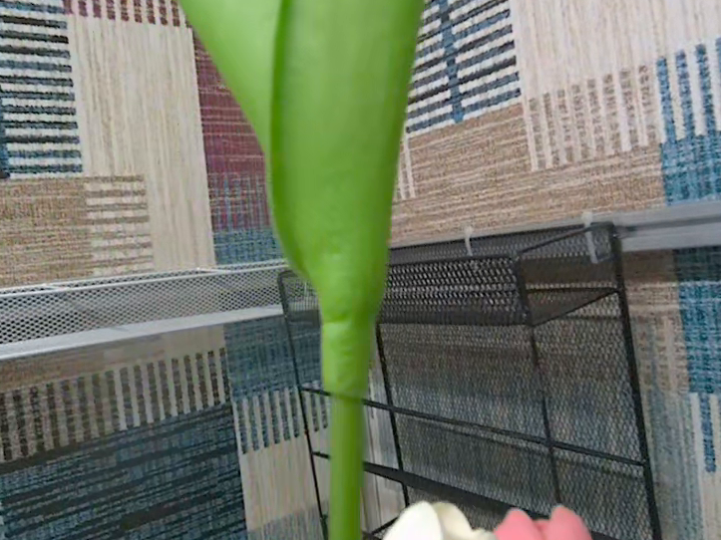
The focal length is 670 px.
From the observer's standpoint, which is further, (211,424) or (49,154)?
(211,424)

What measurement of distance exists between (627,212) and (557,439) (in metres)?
0.198

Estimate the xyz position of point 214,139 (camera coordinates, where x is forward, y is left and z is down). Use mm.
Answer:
(789, 172, -142)

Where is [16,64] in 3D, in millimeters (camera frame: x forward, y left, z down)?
(656, 339, -188)

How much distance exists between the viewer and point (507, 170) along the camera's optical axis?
0.659 meters

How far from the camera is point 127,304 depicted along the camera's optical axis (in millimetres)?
668

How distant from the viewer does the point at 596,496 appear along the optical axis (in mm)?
613

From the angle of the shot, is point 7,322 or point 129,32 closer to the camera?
point 7,322

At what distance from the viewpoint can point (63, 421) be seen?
26.17 inches

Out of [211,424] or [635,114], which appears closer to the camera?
[635,114]

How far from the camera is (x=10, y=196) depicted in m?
0.647

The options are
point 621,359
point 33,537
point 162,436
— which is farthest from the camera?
point 162,436

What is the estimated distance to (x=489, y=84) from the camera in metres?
0.660

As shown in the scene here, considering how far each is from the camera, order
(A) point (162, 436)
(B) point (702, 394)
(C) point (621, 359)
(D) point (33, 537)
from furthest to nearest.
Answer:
(A) point (162, 436) > (D) point (33, 537) > (C) point (621, 359) > (B) point (702, 394)

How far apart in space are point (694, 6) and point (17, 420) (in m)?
0.672

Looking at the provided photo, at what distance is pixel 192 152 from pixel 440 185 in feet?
0.934

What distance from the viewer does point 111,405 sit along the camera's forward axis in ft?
2.277

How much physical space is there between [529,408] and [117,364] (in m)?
0.423

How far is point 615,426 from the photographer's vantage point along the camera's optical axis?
1.952 ft

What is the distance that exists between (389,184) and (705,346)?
525 millimetres

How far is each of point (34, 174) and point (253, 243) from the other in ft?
0.838

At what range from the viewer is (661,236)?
0.510m

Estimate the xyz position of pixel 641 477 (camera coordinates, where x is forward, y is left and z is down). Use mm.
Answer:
(575, -237, 165)
